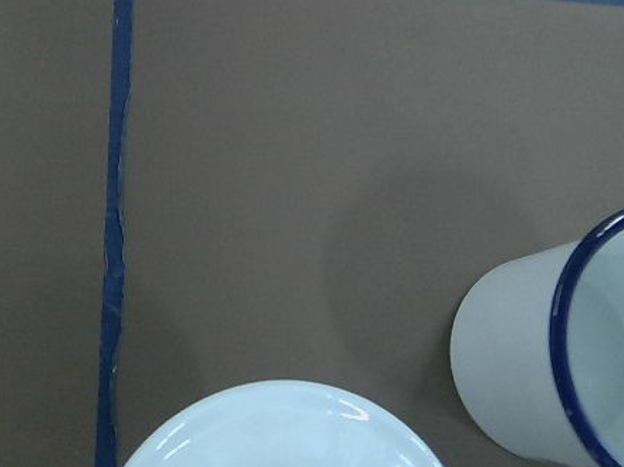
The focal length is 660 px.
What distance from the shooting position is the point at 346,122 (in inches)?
11.99

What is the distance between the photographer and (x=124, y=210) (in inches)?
10.88

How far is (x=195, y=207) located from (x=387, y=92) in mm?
105

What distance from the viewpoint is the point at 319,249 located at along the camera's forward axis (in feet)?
0.956

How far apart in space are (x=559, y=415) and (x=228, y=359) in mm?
127

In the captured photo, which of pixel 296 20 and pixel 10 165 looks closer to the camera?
pixel 10 165

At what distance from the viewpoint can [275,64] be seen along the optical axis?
30.2cm

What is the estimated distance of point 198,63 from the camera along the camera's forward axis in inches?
11.58

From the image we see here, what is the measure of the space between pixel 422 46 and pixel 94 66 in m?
0.152

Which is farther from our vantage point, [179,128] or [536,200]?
[536,200]

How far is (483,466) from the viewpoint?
0.953 ft

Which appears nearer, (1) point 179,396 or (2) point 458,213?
(1) point 179,396

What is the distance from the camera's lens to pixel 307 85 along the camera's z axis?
304 millimetres

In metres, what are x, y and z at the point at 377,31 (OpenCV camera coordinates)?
(0.030, -0.094, 0.316)

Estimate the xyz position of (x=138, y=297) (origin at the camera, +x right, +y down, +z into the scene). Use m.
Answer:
(-0.073, 0.027, 0.271)

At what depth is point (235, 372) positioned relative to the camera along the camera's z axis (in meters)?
0.274

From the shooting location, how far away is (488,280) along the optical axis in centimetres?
29.2

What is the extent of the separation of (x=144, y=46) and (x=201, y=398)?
6.13 inches

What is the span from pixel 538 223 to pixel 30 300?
22.9 cm

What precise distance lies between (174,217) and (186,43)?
8.0 centimetres

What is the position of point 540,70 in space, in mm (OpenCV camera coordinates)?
(110, -79, 331)
